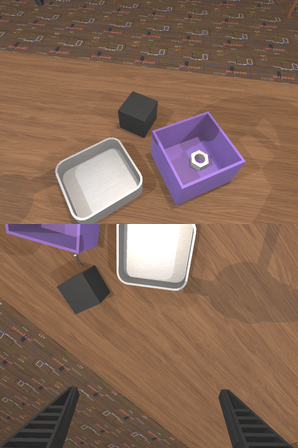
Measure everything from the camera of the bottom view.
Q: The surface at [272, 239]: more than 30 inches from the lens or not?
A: No.
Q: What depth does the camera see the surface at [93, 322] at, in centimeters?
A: 49.1
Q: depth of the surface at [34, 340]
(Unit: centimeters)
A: 167.2
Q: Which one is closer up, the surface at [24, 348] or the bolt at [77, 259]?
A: bolt at [77, 259]
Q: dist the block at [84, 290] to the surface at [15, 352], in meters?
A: 1.719
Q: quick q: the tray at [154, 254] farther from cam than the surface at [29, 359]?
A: No.
